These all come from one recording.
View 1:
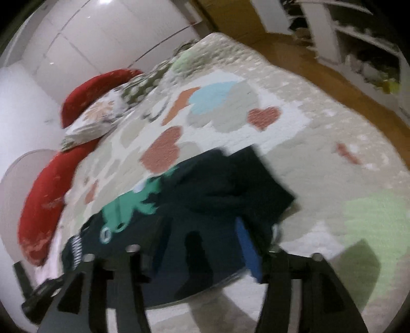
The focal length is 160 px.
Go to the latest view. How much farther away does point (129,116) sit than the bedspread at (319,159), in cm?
roughly 41.8 cm
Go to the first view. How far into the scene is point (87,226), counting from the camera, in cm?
roughly 24.1 cm
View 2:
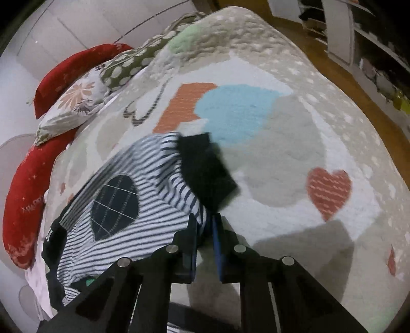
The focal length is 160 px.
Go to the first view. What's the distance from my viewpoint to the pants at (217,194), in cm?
roughly 12.8 cm
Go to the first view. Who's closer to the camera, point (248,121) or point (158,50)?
point (248,121)
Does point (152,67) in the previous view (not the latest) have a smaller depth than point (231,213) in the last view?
no
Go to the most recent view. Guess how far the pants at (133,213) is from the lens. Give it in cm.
roughly 15.4 cm
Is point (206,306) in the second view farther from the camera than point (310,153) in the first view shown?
no
